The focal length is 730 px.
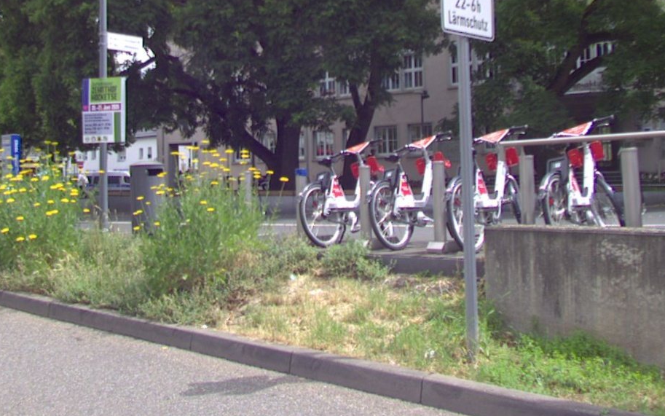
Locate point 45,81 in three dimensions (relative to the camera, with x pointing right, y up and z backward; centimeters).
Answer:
(-736, 313, -1773)

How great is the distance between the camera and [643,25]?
49.9ft

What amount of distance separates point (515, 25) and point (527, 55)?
2726mm

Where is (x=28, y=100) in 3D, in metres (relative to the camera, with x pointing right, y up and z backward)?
(-8.28, 2.84, -18.87)

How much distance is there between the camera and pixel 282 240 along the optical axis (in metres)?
7.24

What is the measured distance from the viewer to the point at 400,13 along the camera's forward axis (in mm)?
15815

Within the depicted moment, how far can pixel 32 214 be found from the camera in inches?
308

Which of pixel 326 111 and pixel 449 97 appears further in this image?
pixel 449 97

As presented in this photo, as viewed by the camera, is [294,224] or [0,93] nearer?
[294,224]

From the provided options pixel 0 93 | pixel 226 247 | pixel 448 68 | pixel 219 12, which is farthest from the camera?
pixel 448 68

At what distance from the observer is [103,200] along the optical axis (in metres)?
9.20

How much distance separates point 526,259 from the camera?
18.2ft

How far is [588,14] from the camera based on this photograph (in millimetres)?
22916

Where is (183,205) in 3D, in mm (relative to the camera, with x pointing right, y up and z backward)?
(-1446, 18, -6916)

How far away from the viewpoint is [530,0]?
16246 millimetres

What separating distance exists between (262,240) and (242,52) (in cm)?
1013

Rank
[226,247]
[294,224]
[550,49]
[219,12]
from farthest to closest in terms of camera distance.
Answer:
1. [550,49]
2. [219,12]
3. [294,224]
4. [226,247]

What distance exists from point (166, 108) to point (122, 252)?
11.1m

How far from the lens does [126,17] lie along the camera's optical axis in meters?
15.9

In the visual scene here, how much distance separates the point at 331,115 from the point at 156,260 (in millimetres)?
9672

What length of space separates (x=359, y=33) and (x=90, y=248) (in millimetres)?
9185

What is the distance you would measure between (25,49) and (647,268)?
59.9 feet

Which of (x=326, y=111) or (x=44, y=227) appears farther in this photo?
(x=326, y=111)
